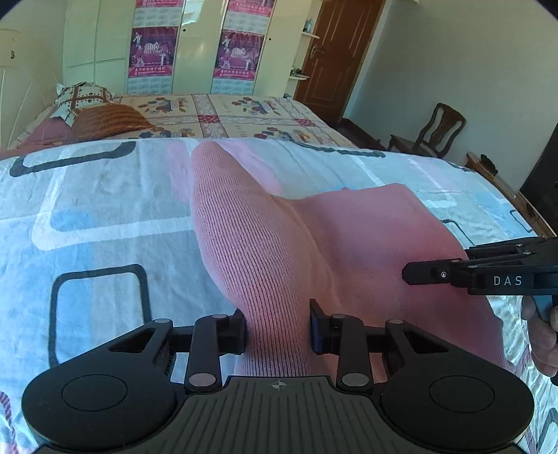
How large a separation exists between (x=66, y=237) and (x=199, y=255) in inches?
6.34

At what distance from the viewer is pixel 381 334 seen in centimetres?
9.3

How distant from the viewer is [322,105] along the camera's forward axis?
3047 millimetres

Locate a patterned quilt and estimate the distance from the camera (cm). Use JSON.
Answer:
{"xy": [244, 116], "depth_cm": 138.0}

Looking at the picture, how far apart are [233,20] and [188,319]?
2.338 meters

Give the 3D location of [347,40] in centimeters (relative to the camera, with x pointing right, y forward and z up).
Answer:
(82.4, 239.7, 246.1)

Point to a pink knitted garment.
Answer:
[279,245]

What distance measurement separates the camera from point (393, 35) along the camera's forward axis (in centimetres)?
223.6

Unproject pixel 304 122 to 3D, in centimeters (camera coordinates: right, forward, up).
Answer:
(15.3, 149.2, 74.0)

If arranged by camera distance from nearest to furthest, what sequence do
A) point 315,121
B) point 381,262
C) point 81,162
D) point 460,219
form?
1. point 381,262
2. point 81,162
3. point 460,219
4. point 315,121

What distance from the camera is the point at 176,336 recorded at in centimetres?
9.1

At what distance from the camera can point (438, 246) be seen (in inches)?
7.64

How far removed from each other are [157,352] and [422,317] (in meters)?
0.183

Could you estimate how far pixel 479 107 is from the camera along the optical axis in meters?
1.654

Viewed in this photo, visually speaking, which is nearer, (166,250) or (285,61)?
(166,250)

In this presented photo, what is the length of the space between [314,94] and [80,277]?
333.7 cm

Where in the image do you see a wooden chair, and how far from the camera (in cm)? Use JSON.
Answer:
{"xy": [438, 128], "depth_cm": 210.9}

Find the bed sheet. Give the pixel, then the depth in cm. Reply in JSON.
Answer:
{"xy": [104, 216], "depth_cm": 25.4}

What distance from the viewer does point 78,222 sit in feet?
0.774

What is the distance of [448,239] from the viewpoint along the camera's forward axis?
0.196m

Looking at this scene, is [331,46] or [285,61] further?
[331,46]
